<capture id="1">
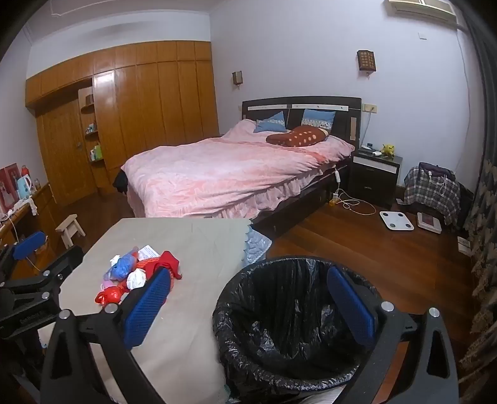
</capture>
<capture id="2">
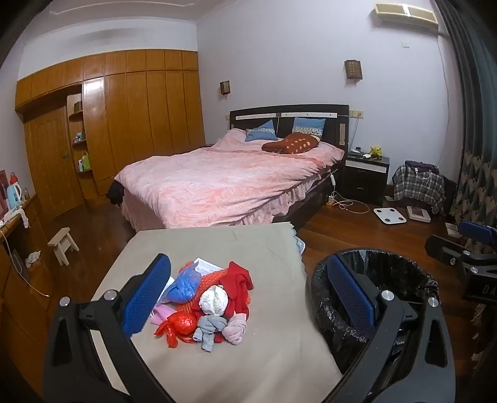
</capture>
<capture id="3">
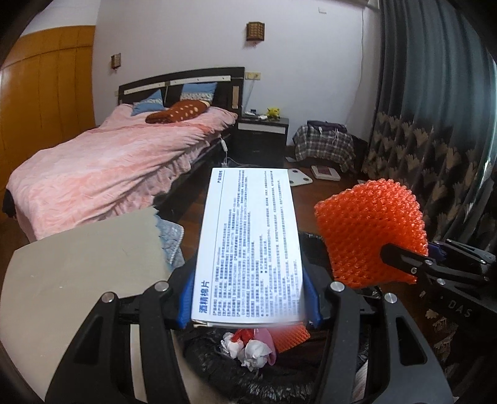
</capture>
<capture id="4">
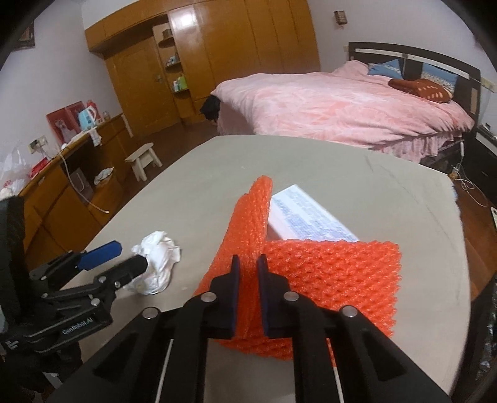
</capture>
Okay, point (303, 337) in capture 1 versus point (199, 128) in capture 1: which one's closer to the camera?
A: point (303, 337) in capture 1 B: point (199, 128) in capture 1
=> A
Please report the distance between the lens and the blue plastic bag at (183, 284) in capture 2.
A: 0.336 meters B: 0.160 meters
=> A
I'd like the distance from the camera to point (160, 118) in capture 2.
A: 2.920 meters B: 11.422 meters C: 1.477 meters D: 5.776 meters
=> A
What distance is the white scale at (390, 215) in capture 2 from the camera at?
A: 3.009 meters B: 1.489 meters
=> B
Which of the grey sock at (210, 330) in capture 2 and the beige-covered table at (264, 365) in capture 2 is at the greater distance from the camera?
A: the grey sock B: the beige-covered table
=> A
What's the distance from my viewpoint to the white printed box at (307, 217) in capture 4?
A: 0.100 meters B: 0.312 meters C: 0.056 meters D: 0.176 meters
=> D
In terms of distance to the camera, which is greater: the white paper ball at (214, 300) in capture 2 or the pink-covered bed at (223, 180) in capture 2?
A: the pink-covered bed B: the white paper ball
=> A
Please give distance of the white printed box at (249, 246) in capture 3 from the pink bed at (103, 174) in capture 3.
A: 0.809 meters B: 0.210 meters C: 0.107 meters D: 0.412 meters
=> A
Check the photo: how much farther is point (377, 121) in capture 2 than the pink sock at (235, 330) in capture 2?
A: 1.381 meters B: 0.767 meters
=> A
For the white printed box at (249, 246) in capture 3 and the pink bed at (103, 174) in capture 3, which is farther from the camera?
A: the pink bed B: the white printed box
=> A
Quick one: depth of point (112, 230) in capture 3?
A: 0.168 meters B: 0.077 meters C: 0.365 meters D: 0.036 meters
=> C
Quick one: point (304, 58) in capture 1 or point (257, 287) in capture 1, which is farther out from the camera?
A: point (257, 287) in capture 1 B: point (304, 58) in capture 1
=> B
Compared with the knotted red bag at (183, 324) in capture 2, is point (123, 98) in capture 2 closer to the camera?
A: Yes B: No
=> B
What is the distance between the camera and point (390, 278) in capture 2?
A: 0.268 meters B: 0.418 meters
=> B
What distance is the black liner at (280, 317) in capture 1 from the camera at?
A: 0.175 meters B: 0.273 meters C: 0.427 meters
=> C
